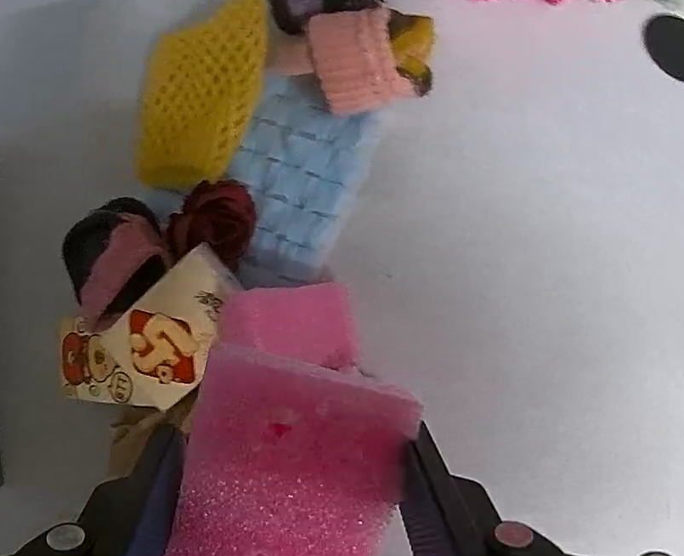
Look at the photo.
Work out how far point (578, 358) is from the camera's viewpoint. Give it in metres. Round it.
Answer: About 0.26 metres.
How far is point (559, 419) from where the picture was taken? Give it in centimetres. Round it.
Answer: About 25 centimetres.
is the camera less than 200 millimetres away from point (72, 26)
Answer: No.
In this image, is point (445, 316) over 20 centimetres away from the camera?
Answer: Yes.
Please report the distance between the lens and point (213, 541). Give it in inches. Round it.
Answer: About 4 inches.
